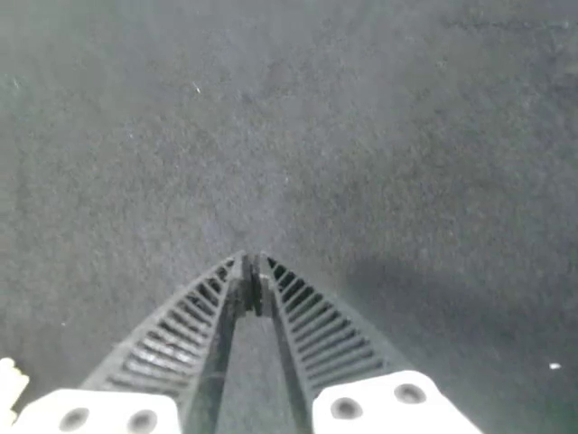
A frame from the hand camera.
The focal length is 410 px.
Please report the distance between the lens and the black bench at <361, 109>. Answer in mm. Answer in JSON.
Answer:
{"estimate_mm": 155}
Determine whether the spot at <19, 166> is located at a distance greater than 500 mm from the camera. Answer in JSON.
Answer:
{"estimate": false}
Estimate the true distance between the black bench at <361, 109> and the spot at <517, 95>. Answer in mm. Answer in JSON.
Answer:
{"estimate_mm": 52}
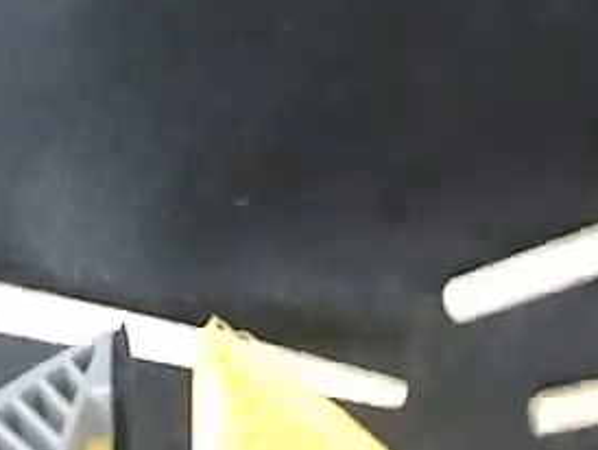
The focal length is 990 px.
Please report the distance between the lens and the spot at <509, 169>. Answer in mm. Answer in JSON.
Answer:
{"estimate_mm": 140}
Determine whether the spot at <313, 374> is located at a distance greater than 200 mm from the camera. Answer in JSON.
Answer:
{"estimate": false}
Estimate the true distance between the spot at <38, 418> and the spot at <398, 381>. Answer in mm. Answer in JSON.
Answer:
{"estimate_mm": 64}
